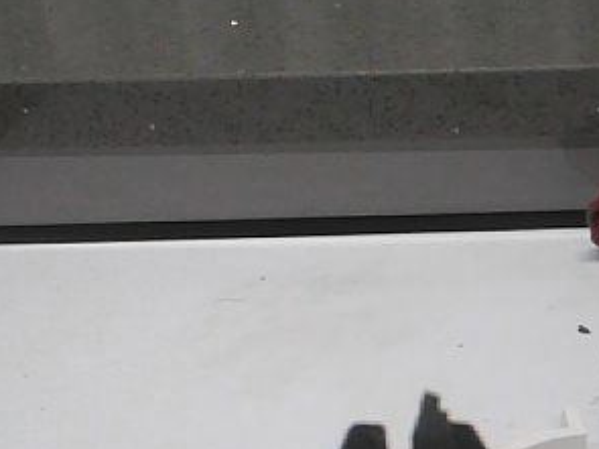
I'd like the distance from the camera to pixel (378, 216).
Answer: It's 58.9 centimeters away.
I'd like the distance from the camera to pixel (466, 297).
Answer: It's 50.5 centimeters away.
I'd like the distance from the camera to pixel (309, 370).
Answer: It's 45.6 centimeters away.
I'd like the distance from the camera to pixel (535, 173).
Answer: It's 56.1 centimeters away.
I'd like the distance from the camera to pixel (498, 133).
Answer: It's 55.1 centimeters away.
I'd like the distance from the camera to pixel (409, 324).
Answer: It's 48.5 centimeters away.
